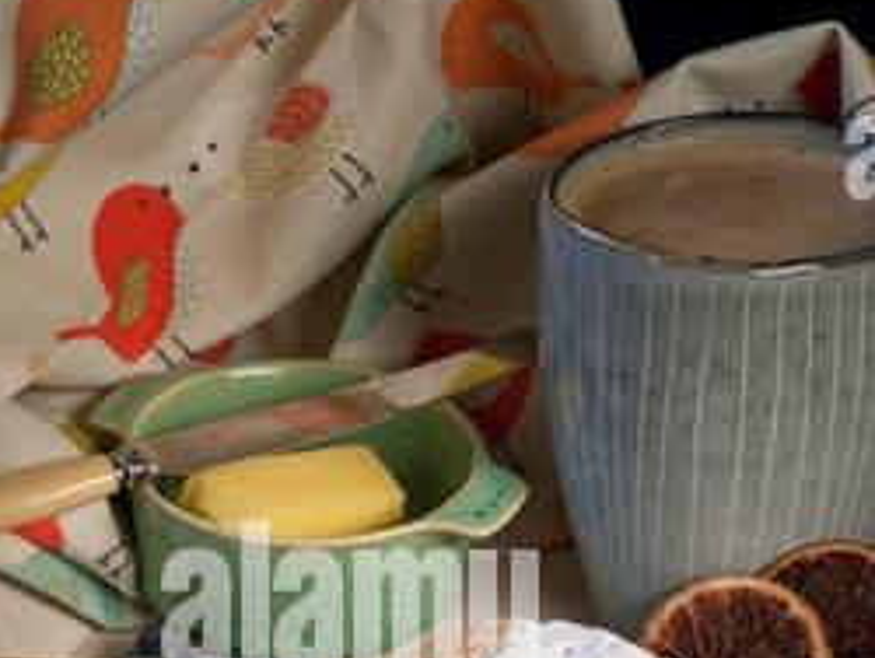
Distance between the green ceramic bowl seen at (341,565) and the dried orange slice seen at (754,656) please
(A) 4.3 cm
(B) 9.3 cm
B
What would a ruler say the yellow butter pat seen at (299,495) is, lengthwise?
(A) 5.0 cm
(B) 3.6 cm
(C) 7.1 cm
A
